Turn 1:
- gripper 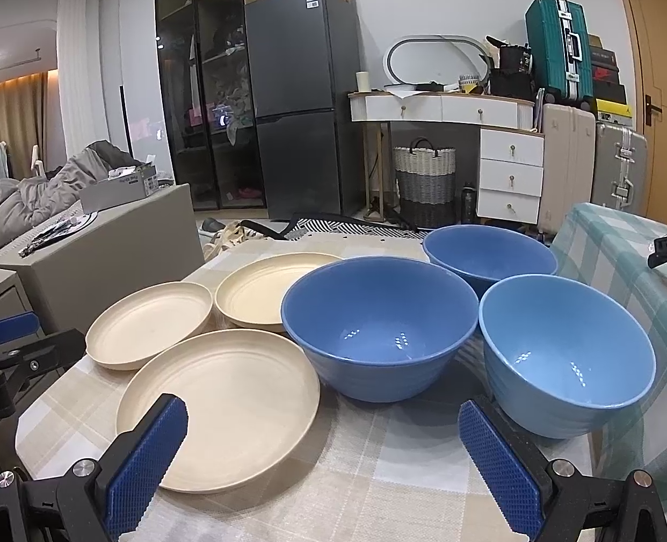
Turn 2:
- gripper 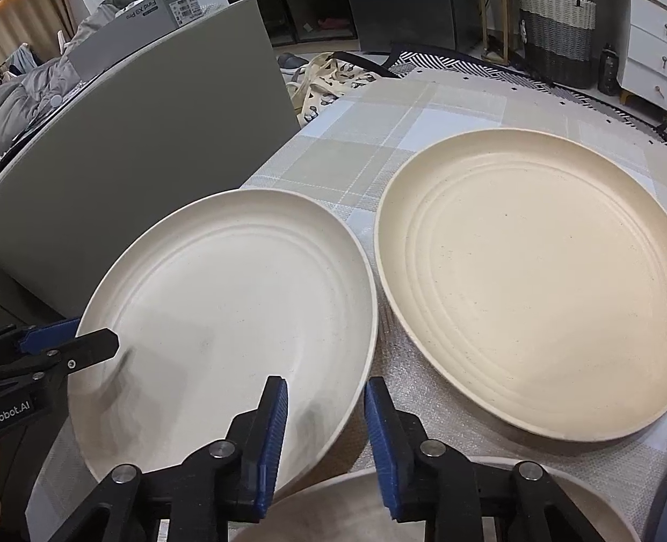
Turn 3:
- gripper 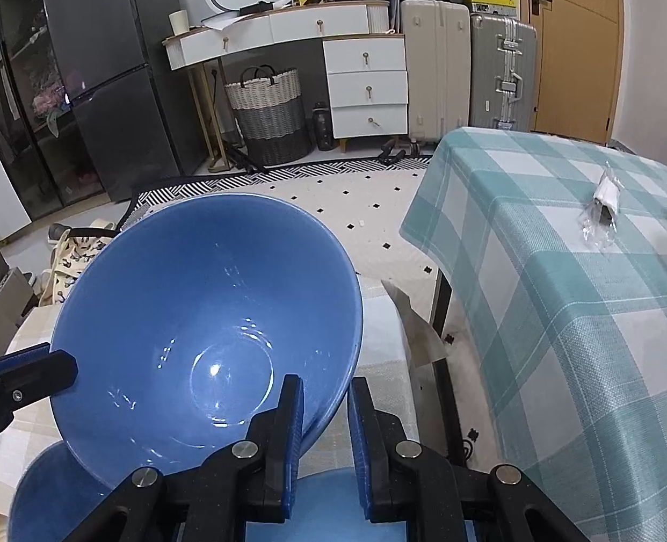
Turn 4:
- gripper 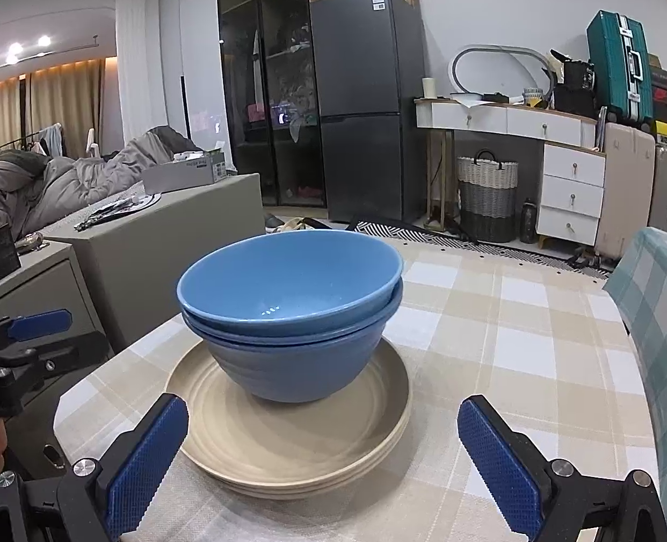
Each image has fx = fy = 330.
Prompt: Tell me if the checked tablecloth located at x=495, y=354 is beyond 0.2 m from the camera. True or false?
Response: true

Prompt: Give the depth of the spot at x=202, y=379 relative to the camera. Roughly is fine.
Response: 0.3 m

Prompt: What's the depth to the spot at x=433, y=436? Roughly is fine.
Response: 0.2 m

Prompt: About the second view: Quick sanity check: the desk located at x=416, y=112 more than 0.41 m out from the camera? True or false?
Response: false

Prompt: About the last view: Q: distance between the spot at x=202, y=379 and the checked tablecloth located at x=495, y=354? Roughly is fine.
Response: 0.3 m

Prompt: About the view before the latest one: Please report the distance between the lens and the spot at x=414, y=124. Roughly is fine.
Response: 1.4 m

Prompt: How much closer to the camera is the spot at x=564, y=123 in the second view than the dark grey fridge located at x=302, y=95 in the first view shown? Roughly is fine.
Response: 1.4 m

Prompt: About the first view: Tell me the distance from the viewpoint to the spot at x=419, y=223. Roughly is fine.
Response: 1.7 m

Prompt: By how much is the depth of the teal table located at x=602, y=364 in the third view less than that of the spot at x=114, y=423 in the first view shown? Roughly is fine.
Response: 0.1 m

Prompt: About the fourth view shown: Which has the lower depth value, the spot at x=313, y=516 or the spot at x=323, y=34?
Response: the spot at x=313, y=516

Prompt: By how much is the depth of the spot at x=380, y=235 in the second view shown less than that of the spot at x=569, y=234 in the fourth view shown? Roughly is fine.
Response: 1.2 m

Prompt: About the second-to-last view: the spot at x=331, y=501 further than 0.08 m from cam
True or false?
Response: true

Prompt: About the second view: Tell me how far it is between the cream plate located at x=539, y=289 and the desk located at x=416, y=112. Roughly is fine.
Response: 0.2 m

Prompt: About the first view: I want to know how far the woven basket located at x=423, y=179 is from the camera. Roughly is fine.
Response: 1.6 m

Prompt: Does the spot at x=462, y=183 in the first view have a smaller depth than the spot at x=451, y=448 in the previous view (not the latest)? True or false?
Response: false

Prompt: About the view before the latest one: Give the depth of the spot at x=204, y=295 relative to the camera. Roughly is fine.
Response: 0.2 m

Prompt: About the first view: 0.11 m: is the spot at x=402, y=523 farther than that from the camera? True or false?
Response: true

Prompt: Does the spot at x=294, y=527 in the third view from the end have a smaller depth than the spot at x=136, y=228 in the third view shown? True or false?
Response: true

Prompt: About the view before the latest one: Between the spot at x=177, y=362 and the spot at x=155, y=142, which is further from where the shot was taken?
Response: the spot at x=155, y=142

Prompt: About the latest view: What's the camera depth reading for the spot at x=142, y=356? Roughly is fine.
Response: 0.3 m

